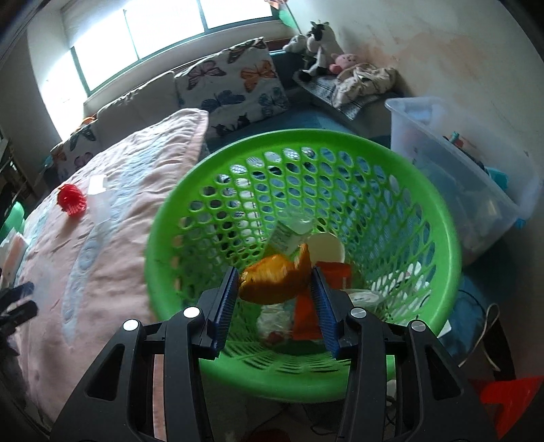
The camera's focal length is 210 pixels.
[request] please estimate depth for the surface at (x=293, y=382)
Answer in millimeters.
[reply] 88 millimetres
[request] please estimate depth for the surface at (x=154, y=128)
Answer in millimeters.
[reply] 447 millimetres
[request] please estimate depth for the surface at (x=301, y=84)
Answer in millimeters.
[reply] 1040 millimetres
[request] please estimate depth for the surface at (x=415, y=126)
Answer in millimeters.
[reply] 349 millimetres
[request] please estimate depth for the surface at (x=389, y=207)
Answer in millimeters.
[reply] 222 millimetres
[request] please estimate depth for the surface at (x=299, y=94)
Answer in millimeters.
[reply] 1112 millimetres
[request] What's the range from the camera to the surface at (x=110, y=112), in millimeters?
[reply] 852 millimetres
